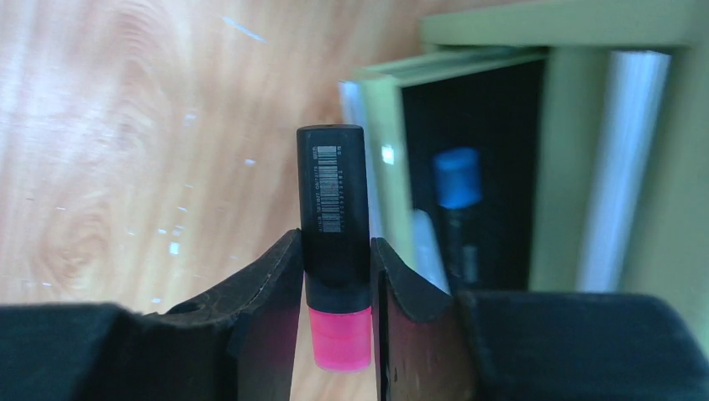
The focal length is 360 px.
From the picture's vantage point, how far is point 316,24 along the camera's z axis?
0.195 m

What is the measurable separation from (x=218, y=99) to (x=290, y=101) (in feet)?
0.127

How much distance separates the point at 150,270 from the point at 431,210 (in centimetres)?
17.8

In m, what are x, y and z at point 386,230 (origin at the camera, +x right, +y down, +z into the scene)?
(0.015, 0.014, 0.169)

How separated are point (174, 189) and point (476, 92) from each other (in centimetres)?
18.6

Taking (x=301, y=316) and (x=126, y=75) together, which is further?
(x=301, y=316)

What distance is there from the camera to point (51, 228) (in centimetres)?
19.0

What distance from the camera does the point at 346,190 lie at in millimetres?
130

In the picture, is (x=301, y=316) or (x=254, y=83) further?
(x=301, y=316)

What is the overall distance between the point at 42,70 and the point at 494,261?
28.4 centimetres

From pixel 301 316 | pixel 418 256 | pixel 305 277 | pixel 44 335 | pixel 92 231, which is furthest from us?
pixel 301 316

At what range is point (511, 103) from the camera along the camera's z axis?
0.728ft

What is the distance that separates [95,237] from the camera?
0.199m

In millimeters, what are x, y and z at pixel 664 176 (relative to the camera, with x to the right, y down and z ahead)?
(90, -7, 105)

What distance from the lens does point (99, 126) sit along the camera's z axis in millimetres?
179

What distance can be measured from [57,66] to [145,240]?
98 millimetres

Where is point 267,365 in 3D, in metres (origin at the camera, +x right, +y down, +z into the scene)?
(-0.024, 0.045, 0.098)

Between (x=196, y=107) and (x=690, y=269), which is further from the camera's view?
(x=196, y=107)

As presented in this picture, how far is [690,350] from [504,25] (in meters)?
0.152

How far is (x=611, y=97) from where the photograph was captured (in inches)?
4.52

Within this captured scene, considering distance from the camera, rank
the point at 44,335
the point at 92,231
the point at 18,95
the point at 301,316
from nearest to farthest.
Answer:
the point at 44,335 < the point at 18,95 < the point at 92,231 < the point at 301,316

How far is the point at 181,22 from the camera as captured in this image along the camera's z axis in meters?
0.174

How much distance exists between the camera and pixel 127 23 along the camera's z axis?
0.168m
